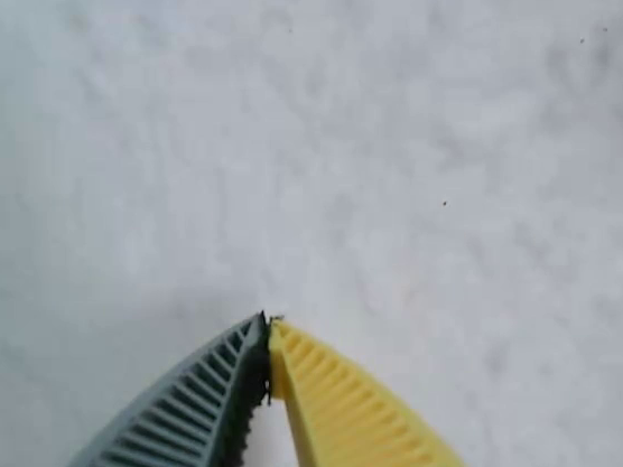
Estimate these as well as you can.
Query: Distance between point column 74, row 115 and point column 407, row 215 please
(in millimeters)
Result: 104 millimeters
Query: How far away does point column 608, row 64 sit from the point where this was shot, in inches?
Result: 5.7 inches
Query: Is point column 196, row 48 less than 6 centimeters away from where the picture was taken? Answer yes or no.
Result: no
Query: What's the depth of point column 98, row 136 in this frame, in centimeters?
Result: 15.2 centimeters
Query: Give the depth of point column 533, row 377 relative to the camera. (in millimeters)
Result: 133 millimeters
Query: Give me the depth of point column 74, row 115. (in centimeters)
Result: 15.4 centimeters
